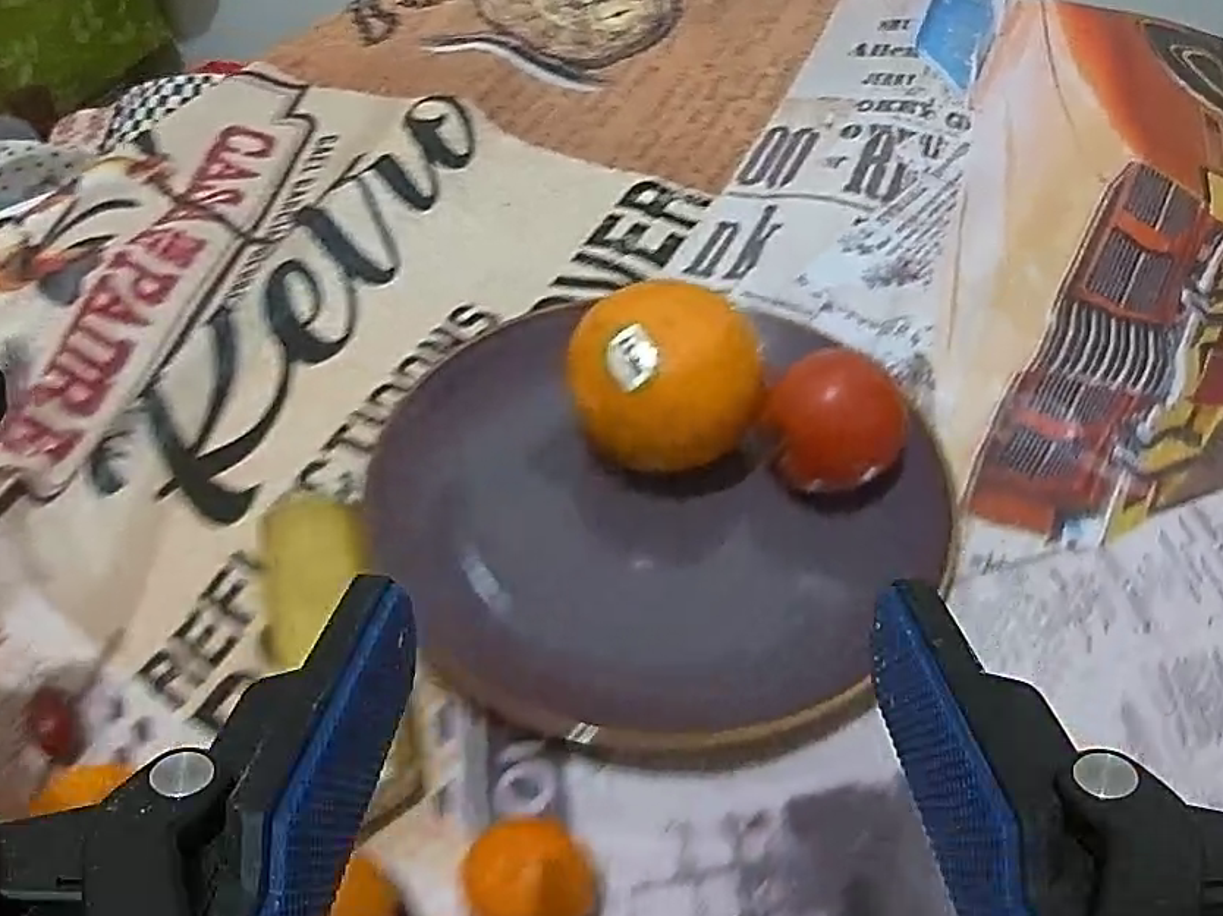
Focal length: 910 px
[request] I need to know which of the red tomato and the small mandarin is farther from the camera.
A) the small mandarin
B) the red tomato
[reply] B
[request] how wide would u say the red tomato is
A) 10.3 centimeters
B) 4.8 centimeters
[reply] B
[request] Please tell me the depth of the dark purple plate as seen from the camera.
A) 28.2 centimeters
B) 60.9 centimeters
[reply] A
